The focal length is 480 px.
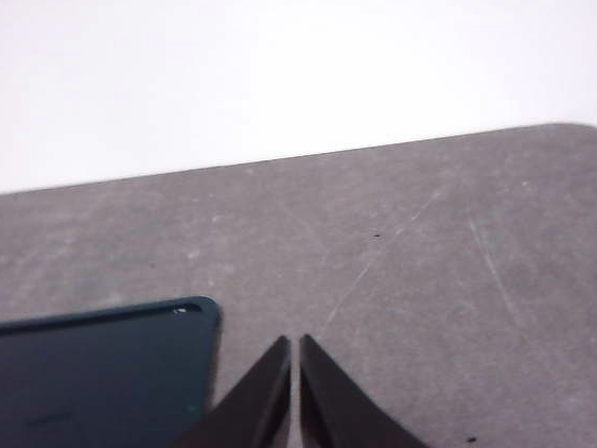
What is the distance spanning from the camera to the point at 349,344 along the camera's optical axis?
34.5 cm

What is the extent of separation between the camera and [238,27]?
673 mm

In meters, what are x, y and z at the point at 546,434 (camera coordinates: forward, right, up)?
(0.263, 0.136, -0.116)

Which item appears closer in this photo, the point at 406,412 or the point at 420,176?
the point at 406,412

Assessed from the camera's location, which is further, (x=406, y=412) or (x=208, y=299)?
(x=208, y=299)

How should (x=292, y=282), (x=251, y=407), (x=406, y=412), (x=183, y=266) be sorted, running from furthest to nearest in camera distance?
(x=183, y=266), (x=292, y=282), (x=406, y=412), (x=251, y=407)

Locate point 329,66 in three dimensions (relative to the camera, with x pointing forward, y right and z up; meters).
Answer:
(0.699, 0.044, 0.228)

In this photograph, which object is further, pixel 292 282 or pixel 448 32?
pixel 448 32

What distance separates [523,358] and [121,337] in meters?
0.293

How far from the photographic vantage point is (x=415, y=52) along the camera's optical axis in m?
0.697

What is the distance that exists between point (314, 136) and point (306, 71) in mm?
96

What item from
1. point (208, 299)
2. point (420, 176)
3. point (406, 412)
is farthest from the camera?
point (420, 176)

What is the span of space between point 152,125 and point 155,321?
0.416m

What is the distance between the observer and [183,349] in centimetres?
35.2

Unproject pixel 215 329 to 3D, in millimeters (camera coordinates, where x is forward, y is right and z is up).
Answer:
(369, -64, -82)

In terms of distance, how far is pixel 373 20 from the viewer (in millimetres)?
678

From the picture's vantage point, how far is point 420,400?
0.959 ft

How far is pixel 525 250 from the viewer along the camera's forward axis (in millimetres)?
438

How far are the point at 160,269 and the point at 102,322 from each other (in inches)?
3.57

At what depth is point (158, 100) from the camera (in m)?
0.707

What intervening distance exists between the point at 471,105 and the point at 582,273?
40.3cm

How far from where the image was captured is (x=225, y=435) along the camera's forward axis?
7.4cm

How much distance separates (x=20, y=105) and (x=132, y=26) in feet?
0.672
